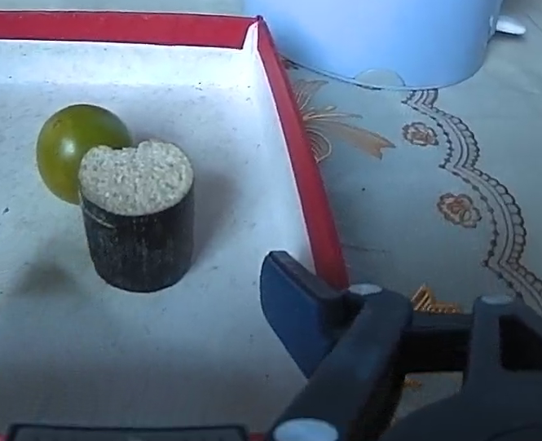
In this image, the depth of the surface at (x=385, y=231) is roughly 22 centimeters.
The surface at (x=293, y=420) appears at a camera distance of 7 centimeters.
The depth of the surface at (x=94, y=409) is 15 centimeters.
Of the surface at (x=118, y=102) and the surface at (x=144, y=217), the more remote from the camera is the surface at (x=118, y=102).
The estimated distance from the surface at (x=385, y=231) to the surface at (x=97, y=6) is 22 centimeters.
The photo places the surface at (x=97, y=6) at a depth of 33 centimeters.
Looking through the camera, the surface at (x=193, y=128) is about 24 centimeters away.
